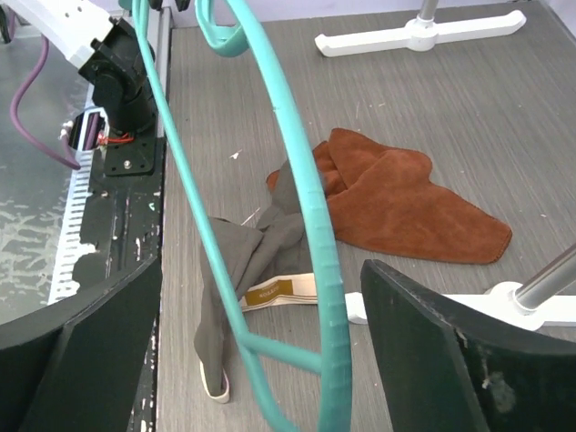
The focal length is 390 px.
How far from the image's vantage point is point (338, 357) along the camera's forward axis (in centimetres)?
10.6

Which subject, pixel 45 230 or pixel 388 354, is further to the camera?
pixel 45 230

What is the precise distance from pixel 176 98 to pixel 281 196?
0.879ft

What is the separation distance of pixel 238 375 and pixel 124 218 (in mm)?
251

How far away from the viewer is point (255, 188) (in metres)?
0.539

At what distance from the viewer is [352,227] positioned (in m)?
0.474

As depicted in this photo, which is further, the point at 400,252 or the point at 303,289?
the point at 400,252

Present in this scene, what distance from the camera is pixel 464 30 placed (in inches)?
27.71

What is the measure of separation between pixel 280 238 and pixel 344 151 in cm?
18.3

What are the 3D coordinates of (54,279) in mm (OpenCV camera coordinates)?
(-282, 77, 456)

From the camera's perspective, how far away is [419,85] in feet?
2.146

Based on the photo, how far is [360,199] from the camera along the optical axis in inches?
18.25

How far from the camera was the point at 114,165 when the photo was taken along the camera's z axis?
1.779 feet

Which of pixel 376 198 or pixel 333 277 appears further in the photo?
pixel 376 198

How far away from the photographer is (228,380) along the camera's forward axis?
1.340 feet

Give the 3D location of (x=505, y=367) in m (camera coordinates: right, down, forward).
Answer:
(0.034, 0.024, 0.063)

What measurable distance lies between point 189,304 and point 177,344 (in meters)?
0.047
